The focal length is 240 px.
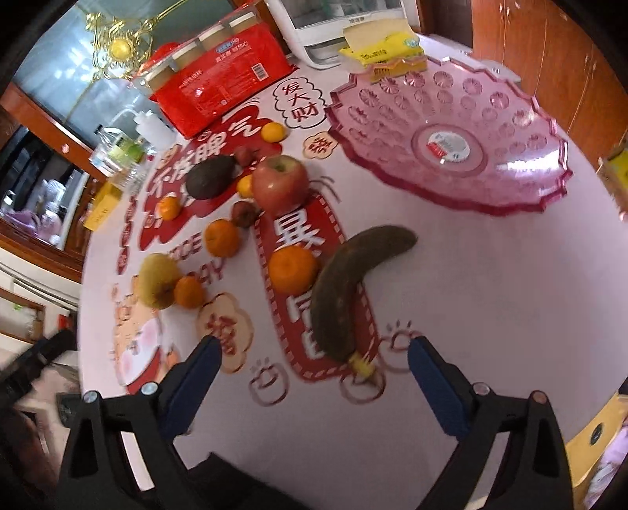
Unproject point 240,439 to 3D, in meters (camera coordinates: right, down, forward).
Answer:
(-0.081, 0.184, 0.204)

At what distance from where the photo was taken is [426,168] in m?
0.227

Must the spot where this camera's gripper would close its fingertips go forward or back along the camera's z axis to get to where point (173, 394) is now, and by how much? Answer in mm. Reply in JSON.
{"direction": "back", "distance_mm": 65}

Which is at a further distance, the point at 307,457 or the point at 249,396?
the point at 249,396

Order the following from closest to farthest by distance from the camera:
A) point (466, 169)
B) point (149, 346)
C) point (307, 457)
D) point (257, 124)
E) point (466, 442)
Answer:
point (466, 442) → point (307, 457) → point (466, 169) → point (149, 346) → point (257, 124)

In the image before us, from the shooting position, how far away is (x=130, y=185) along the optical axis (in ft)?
1.473

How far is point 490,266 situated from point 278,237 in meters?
0.224

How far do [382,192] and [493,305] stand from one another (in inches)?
6.34

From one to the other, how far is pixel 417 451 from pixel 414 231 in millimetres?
209

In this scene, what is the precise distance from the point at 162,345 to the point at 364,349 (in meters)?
0.268

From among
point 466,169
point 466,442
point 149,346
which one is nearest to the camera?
point 466,442

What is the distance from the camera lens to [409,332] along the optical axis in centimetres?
19.1

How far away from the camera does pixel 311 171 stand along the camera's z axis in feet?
0.921

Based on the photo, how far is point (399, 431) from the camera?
0.542 feet

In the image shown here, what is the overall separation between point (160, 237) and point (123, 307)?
0.153 metres

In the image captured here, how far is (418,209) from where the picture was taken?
0.730 ft

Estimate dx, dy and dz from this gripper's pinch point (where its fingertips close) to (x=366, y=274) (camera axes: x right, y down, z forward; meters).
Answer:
(0.047, -0.032, 0.091)

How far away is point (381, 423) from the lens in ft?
0.567

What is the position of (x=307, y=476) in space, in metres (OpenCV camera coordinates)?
(-0.007, 0.205, 0.172)

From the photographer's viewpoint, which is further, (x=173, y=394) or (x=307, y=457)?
(x=307, y=457)

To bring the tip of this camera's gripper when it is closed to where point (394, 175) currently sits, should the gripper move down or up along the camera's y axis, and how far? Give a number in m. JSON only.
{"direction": "up", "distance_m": 0.109}

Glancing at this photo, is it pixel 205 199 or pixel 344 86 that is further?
pixel 205 199

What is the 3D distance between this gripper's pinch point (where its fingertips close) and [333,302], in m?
0.068

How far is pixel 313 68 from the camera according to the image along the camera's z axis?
0.386 metres

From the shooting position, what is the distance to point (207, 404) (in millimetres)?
228

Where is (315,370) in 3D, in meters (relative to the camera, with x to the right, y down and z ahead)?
(0.001, 0.092, 0.207)
